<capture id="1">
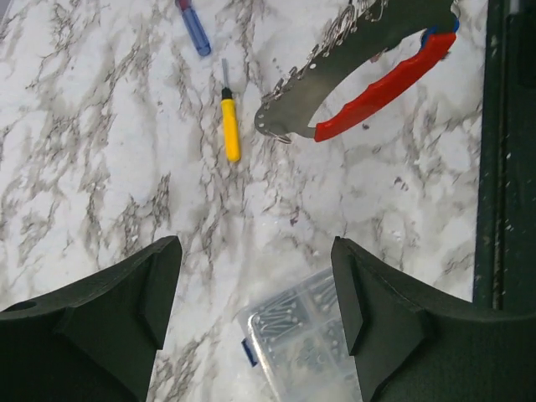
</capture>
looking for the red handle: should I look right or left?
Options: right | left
right

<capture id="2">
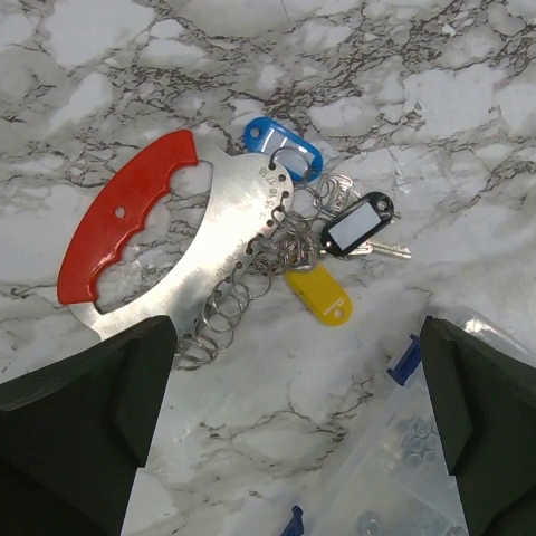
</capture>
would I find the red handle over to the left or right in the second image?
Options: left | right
left

